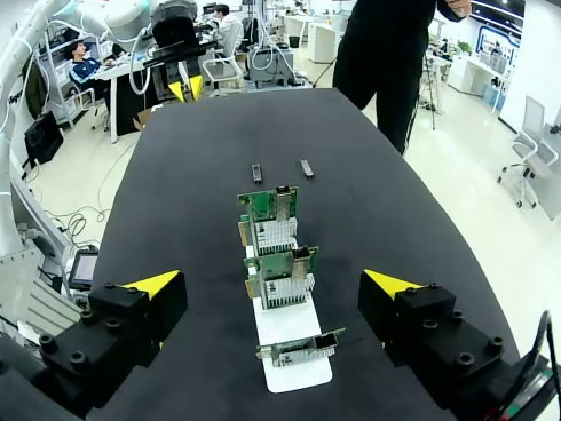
From the viewpoint of this photo, the metal network port at pixel column 286, row 193 is 0.249 m away.
From where the picture was taken, point column 92, row 145 is about 2.024 m away.
Seen from the camera, point column 263, row 94 lies at a depth of 0.758 m.
As far as I can tell, point column 235, row 262 is 0.360 m from the camera.
The distance from the camera to point column 403, row 86 comes out to 0.887 m.
Of the two, point column 361, row 371 and point column 96, row 122, the farther is point column 96, row 122.
Measured in 3D, the distance from the metal network port at pixel column 286, row 193 to point column 361, row 371 is 0.243 m.
A straight line from point column 235, row 262 to point column 403, row 86 would be 1.035 m long.
